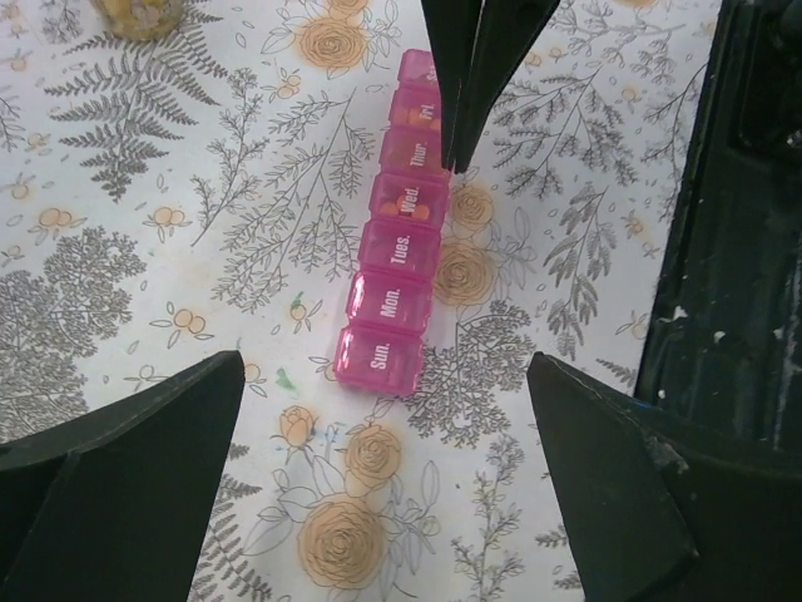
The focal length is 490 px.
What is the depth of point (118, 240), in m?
0.262
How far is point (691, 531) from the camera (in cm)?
7.1
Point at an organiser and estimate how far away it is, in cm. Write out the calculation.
Location: (389, 307)
Edge pixels: (371, 214), (438, 229)
Span in pixels = √((438 - 371)² + (229 - 214)²) = 69 px
Physical span ≈ 3.5 cm
Distance from the camera = focal length · physical span / span in pixels = 490 · 3.5 / 69 = 24.9 cm
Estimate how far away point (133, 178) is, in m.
0.273
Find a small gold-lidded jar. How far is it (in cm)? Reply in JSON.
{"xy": [132, 19], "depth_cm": 28.7}
